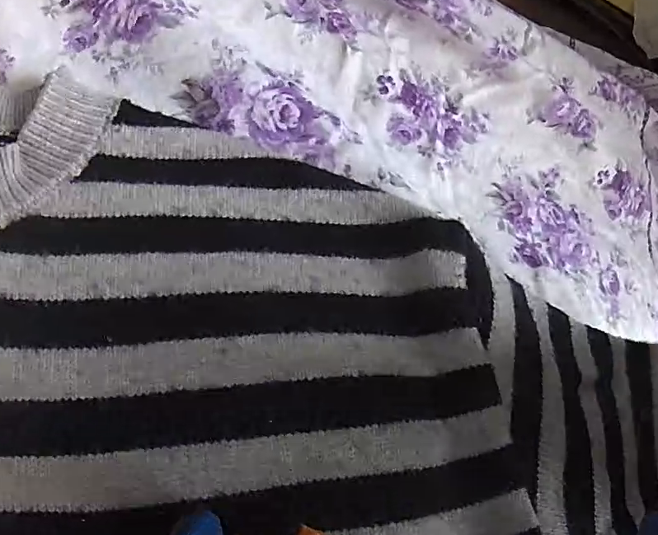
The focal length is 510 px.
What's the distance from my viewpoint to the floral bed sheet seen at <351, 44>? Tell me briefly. 22.9 cm from the camera.
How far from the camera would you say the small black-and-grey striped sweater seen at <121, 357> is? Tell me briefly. The camera is 12.0 cm from the small black-and-grey striped sweater seen at <121, 357>.
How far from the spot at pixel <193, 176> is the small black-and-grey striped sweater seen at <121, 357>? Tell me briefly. Estimated: 6.7 cm.
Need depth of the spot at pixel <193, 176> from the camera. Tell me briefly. About 16.2 cm from the camera.
